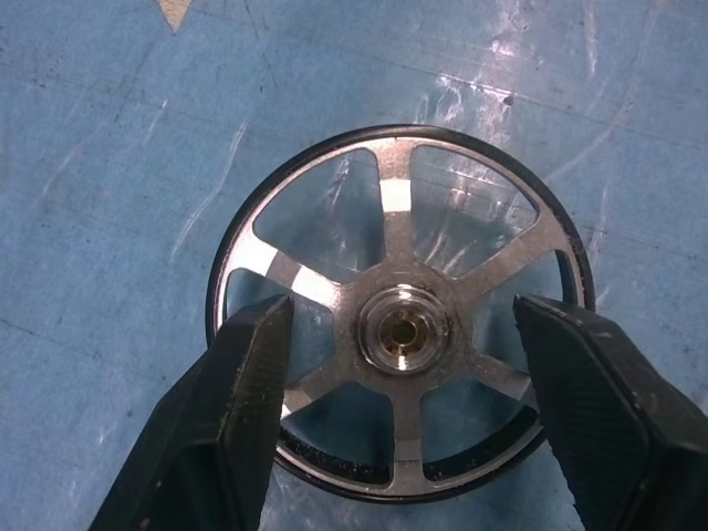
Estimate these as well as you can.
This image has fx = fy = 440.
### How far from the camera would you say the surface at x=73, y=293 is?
I'd estimate 0.129 m.

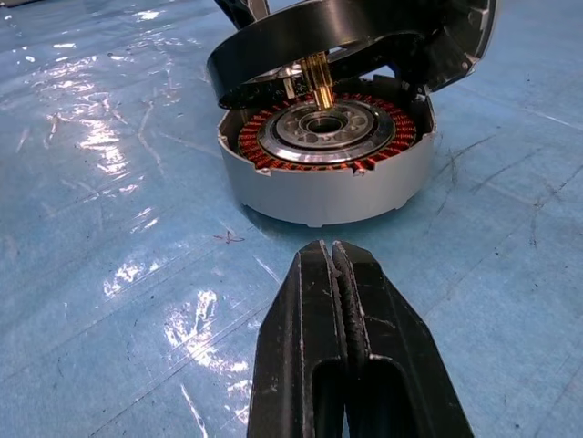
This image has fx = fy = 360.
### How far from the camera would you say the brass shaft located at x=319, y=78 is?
I'd estimate 0.145 m.

